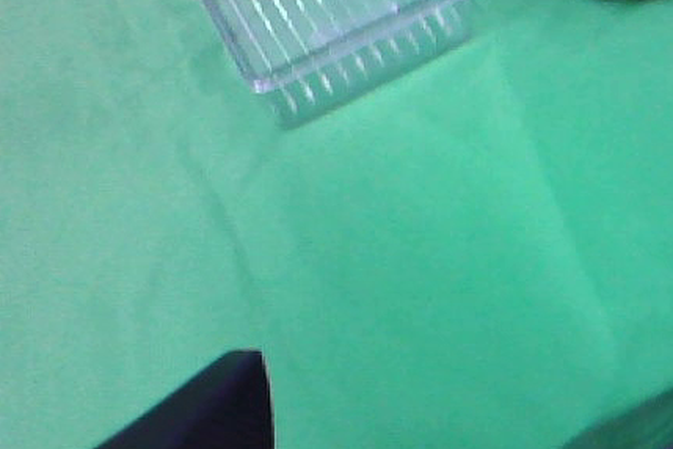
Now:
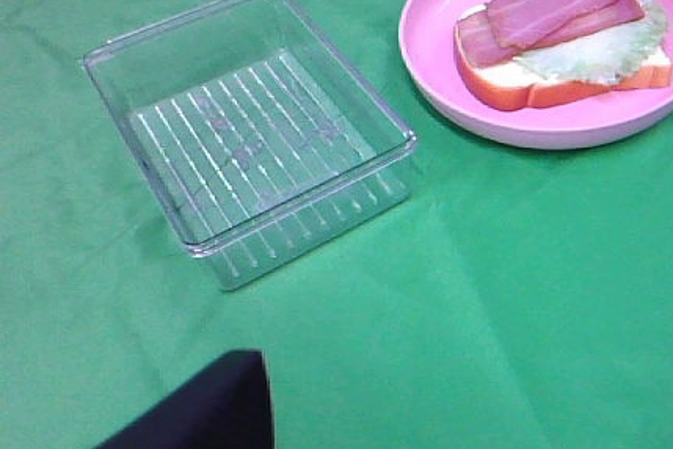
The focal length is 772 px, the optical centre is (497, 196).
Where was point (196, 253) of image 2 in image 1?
[256, 87]
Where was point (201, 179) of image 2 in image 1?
[256, 5]
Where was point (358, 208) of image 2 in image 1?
[417, 47]
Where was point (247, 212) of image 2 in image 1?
[304, 46]
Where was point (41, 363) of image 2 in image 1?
[111, 187]
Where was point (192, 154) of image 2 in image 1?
out of view
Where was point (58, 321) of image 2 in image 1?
[124, 146]
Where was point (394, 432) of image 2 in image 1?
[449, 278]
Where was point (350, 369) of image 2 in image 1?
[407, 214]
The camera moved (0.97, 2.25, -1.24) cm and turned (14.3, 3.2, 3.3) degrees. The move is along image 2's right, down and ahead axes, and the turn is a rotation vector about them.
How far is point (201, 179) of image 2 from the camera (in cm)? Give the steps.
Match in image 1: (256, 5)
Lens distortion: small
Corrected for the turn = (256, 5) rotated by (-14.3, -3.2, -3.3) degrees = (210, 215)
Shift in y = 215 - 179 = 36 px
Pixels from centre = 215 - 196 = 19 px
Depth = (focal length × move down - pixels from centre × move ahead) / shift = (772 × 2.25 - 19 × (-1.24)) / 36 = (1737 - (-23.56)) / 36 = 1760.56 / 36 = 48.9 cm
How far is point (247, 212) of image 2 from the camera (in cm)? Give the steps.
Match in image 1: (304, 46)
Lens distortion: small
Corrected for the turn = (304, 46) rotated by (-14.3, -3.2, -3.3) degrees = (258, 252)
Shift in y = 252 - 212 = 40 px
Pixels from centre = 252 - 196 = 56 px
Depth = (focal length × move down - pixels from centre × move ahead) / shift = (772 × 2.25 - 56 × (-1.24)) / 40 = (1737 - (-69.44)) / 40 = 1806.44 / 40 = 45.2 cm
